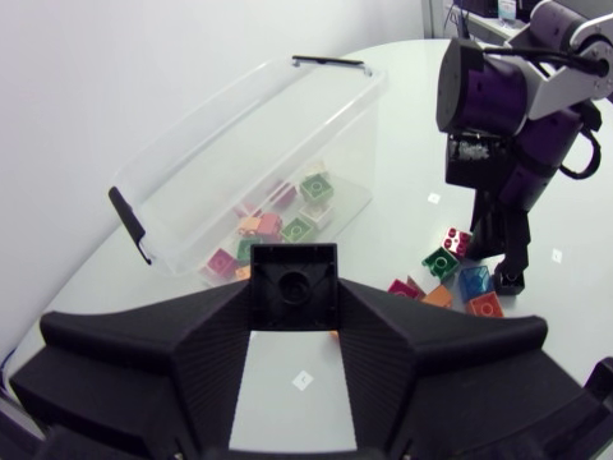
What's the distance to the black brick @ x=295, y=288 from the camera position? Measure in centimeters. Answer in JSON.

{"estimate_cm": 10.4}

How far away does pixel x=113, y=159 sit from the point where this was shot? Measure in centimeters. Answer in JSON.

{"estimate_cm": 44.1}

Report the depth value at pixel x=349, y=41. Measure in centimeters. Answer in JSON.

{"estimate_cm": 78.2}

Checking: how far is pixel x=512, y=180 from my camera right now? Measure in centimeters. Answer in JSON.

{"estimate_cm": 19.2}

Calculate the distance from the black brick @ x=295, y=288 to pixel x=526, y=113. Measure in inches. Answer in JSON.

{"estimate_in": 7.7}

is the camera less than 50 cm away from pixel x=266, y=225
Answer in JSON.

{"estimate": true}

